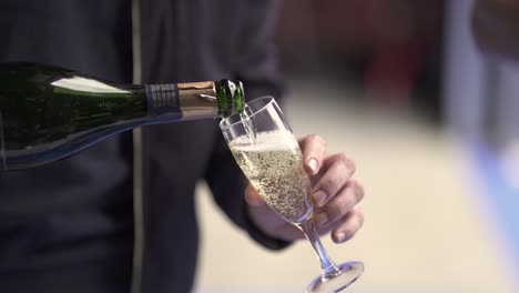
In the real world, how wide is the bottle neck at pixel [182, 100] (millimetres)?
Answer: 28 millimetres.
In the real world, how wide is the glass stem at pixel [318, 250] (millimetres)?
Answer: 8 millimetres.
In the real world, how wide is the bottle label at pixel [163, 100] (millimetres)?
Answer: 31 millimetres.
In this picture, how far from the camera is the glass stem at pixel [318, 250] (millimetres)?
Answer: 972 millimetres.
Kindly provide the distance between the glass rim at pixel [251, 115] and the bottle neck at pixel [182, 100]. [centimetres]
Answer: 8.4 centimetres.
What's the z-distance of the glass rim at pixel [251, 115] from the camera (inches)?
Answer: 36.7 inches.
